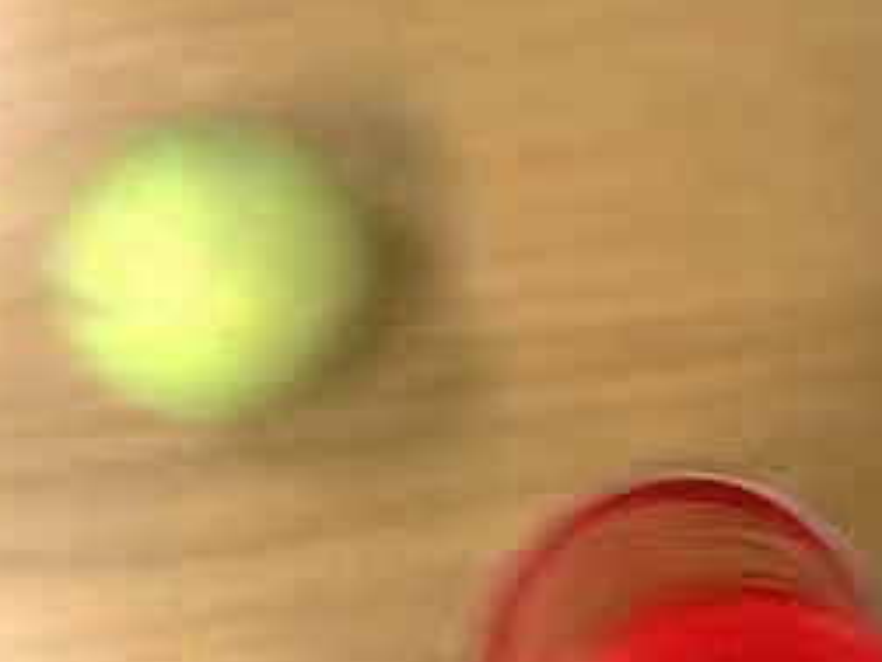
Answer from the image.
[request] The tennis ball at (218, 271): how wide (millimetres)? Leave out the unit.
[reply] 64
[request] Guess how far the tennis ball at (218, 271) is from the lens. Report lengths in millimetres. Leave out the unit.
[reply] 268
